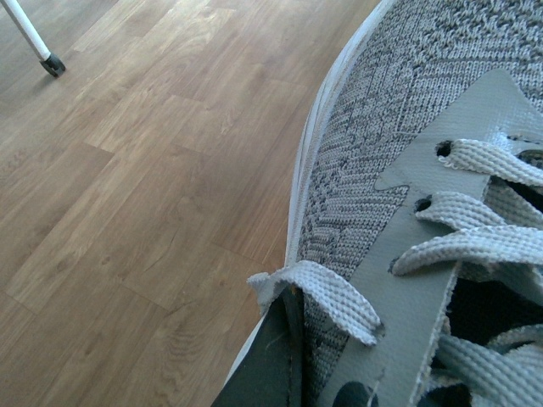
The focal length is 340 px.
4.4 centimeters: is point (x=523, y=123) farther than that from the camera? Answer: Yes.
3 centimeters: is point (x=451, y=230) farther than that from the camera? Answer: Yes.
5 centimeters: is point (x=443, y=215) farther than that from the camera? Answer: Yes.
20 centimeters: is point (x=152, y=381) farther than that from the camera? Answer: Yes.
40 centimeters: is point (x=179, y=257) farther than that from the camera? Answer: Yes.
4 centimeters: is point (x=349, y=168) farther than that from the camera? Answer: Yes.
